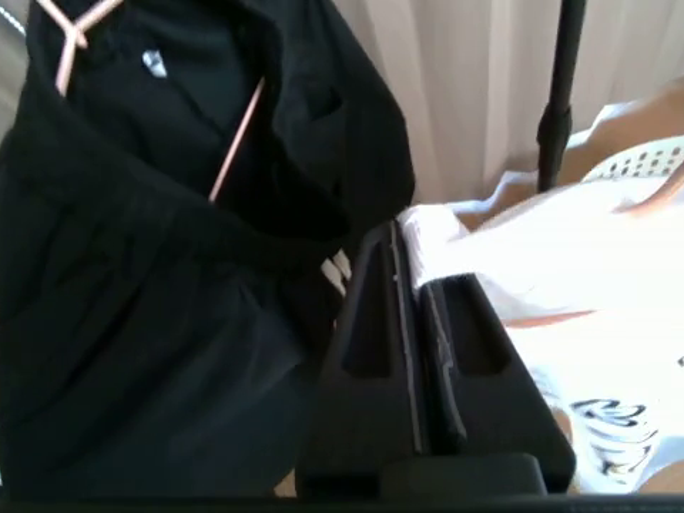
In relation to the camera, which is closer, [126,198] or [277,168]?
[126,198]

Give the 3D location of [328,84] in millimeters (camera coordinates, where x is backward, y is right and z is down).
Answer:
(-420, -11, -156)

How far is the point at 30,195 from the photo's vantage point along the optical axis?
235mm

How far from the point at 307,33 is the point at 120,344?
289mm

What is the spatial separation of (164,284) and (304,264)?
0.101 m

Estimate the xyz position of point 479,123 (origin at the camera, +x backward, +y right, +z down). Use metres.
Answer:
(-1.068, 0.324, -0.314)

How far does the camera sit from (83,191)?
239 millimetres

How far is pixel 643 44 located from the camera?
3.708 feet

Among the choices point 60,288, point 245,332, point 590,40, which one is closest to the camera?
point 60,288

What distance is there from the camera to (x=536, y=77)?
1017 millimetres

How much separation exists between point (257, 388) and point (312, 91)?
0.246m

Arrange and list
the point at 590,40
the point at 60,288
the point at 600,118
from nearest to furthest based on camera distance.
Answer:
the point at 60,288 < the point at 590,40 < the point at 600,118

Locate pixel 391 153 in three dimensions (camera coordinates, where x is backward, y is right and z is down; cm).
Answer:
(-52.0, 5.6, -11.7)

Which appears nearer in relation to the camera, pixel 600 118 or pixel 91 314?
pixel 91 314

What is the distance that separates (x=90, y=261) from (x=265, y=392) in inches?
6.64

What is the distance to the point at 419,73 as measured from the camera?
932 millimetres

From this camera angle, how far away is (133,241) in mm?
257

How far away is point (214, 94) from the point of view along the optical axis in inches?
14.84

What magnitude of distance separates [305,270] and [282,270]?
0.020m

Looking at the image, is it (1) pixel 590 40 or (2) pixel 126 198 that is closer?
(2) pixel 126 198

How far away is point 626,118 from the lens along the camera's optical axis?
1394 millimetres

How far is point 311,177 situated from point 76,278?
0.593ft

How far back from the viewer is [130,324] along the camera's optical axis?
0.255 meters
